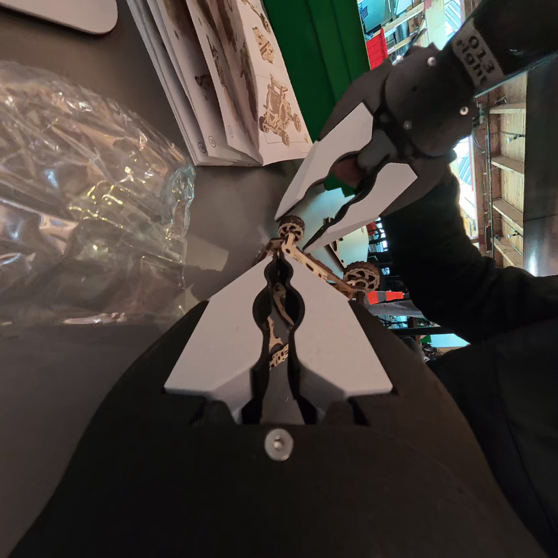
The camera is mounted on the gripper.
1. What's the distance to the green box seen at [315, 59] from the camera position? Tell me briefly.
0.314 m from the camera.
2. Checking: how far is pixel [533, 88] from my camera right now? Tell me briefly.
I'd estimate 2.837 m.
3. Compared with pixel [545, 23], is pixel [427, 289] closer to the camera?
nope
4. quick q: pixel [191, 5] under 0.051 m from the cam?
nope
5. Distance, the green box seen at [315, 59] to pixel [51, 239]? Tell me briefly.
roughly 0.388 m
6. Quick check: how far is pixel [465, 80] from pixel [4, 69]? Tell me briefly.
They're about 0.243 m apart.
